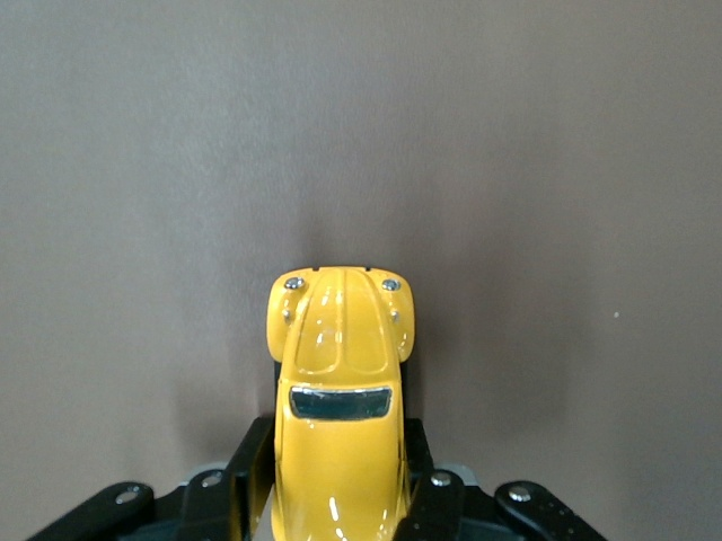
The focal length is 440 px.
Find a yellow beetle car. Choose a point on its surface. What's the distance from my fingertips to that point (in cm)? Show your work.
Where the fingertips would meet: at (337, 440), depth ≈ 16.4 cm
Yellow beetle car: at (340, 337), depth ≈ 12.8 cm
Ahead = object depth - fingertip depth = 12.8 - 16.4 = -3.6 cm
Right of the fingertips ≈ 0.3 cm
Down from the fingertips ≈ -4.4 cm
Distance = √(ahead² + right² + down²) = √((-3.6)² + 0.3² + (-4.4)²) = 5.7 cm
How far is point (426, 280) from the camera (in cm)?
15.7
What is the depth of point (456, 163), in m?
0.15
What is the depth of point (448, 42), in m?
0.15
